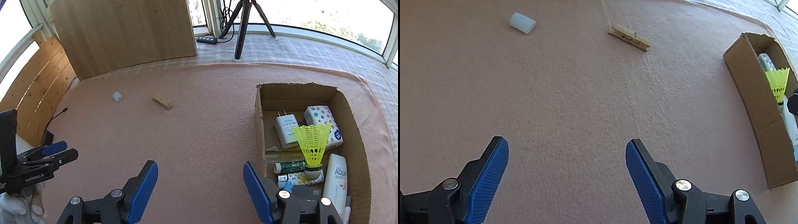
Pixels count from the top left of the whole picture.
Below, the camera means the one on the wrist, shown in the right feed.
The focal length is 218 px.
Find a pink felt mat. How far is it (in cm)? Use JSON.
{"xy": [566, 96], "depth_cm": 23.2}
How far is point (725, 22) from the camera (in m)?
0.384
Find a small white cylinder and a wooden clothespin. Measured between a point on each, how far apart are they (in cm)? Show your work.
Small white cylinder: pixel (523, 23), depth ≈ 26.2 cm
Wooden clothespin: pixel (629, 37), depth ≈ 28.1 cm
Difference in the image plane ≈ 13.9 cm
Depth difference = 28.1 - 26.2 = 1.9 cm
Distance = sqrt(difference in the image plane^2 + depth difference^2) = sqrt(13.9^2 + 1.9^2) = 14.0 cm
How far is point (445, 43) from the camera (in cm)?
24.2
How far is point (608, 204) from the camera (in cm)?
18.1
